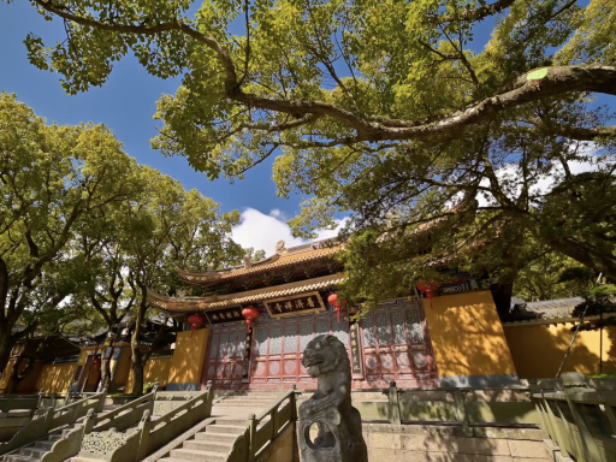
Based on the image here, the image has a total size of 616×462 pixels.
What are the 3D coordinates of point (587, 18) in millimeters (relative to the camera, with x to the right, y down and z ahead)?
(5994, -4552, 7355)

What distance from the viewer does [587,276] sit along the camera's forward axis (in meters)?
7.92

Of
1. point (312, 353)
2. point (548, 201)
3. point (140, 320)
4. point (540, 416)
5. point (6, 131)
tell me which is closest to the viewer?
point (312, 353)

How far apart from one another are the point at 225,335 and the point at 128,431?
5.63 metres

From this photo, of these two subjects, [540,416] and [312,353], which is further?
[540,416]

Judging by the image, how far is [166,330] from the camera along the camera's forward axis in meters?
16.2

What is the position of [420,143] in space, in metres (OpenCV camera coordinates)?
(2.02, -1.57, 6.12)

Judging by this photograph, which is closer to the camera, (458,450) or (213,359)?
(458,450)

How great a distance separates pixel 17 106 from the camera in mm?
10852

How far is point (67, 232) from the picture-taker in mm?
11475

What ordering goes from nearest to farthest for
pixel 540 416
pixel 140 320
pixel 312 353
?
pixel 312 353
pixel 540 416
pixel 140 320

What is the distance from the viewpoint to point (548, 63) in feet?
18.7

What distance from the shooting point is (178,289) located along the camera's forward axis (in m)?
13.9

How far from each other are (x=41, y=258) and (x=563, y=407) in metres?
13.4

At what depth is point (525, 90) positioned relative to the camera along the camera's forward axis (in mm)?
3683

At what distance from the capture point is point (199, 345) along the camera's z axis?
40.4 ft

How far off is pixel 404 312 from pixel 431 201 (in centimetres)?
402

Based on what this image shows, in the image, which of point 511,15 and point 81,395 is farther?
point 81,395

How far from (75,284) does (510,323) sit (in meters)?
13.4

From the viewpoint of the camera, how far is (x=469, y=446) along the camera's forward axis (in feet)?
16.6

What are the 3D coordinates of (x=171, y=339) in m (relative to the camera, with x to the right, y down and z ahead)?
(-6.71, 5.34, 16.44)

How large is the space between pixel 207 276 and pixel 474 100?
10182mm

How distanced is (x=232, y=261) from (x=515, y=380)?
1300cm
